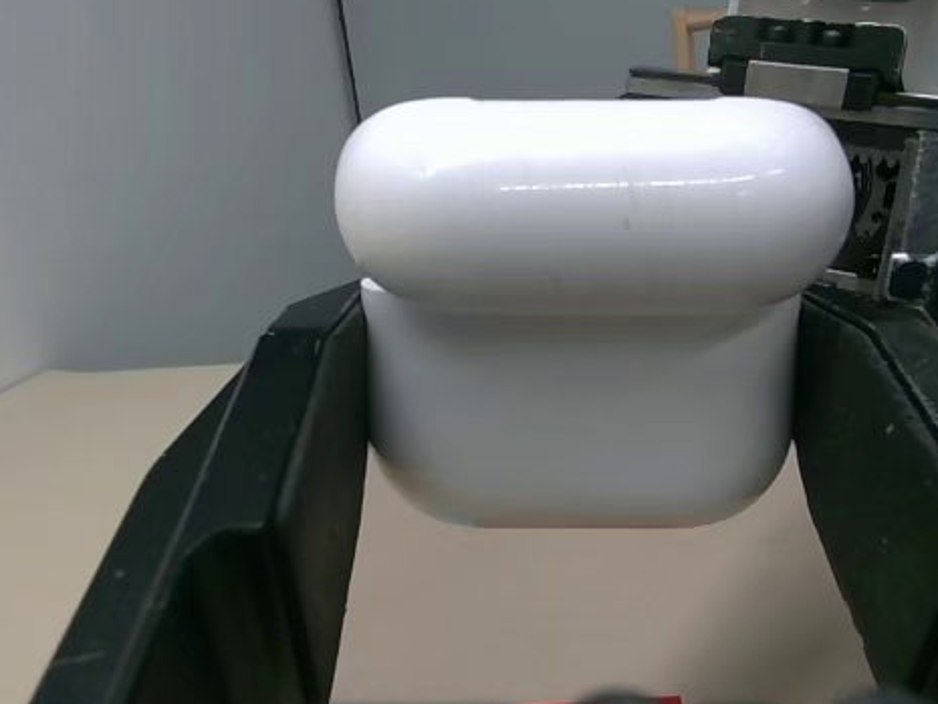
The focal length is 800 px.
Do you know how wide the case at (590, 321) is?
Maybe 4.7cm.
